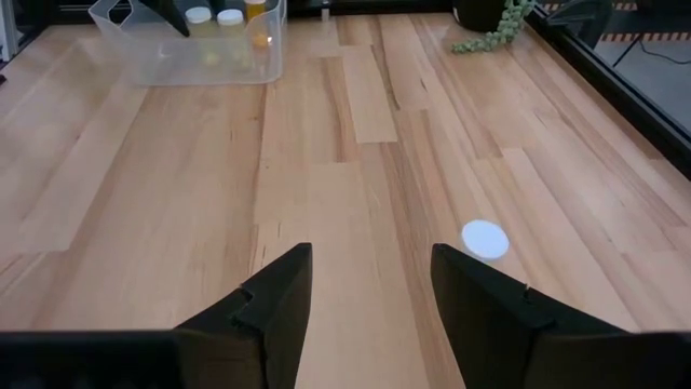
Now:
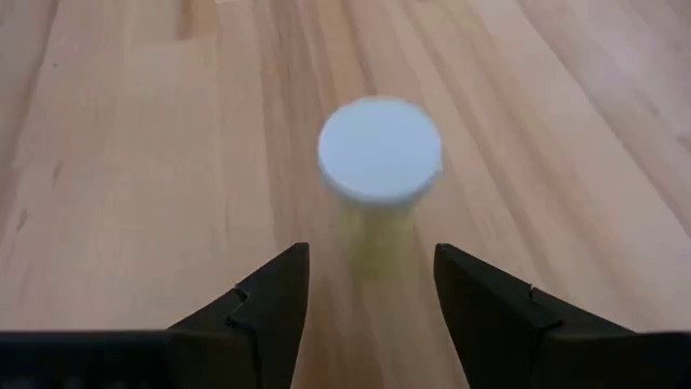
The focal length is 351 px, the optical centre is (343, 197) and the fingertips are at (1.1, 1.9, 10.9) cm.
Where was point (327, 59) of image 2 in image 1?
[426, 186]
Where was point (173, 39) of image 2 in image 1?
[333, 161]
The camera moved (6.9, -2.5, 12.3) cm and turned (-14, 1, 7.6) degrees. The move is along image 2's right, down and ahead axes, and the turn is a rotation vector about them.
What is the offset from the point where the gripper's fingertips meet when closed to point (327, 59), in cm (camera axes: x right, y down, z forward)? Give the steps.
In image 1: (426, 186)
Lens distortion: small
Corrected for the turn = (426, 186) rotated by (14, -1, -7.6) degrees = (415, 87)
Disparity in x = 415 − 327 = 88 px
Pixels from centre = 415 − 343 = 72 px
Depth = (focal length × move right − pixels from centre × move ahead) ÷ disparity = (351 × 6.9 − 72 × 12.3) ÷ 88 = (2421.9 − 885.6) ÷ 88 = 1536.3 ÷ 88 = 17.5 cm
Right of the camera = (x − centre x) × depth ÷ focal length = (327 − 343) × 17.5 ÷ 351 = -0.8 cm
Down from the camera = (y − centre y) × depth ÷ focal length = (59 − 197) × 17.5 ÷ 351 = -6.9 cm
From the fingertips = (right, down, depth) − fingertips = (-0.8, -6.9, 17.5) − (1.1, 1.9, 10.9) = (-1.9, -8.8, 6.6) cm
Between the fingers? no
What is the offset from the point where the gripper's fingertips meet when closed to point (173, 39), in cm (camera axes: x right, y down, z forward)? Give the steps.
In image 1: (333, 161)
Lens distortion: small
Corrected for the turn = (333, 161) rotated by (14, -1, -7.6) degrees = (315, 73)
Disparity in x = 315 − 173 = 142 px
Pixels from centre = 315 − 343 = -28 px
Depth = (focal length × move right − pixels from centre × move ahead) ÷ disparity = (351 × 6.9 − (-28) × 12.3) ÷ 142 = (2421.9 − (-344.4)) ÷ 142 = 2766.3 ÷ 142 = 19.5 cm
Right of the camera = (x − centre x) × depth ÷ focal length = (173 − 343) × 19.5 ÷ 351 = -9.4 cm
Down from the camera = (y − centre y) × depth ÷ focal length = (39 − 197) × 19.5 ÷ 351 = -8.8 cm
From the fingertips = (right, down, depth) − fingertips = (-9.4, -8.8, 19.5) − (1.1, 1.9, 10.9) = (-10.5, -10.7, 8.6) cm
Between the fingers? no
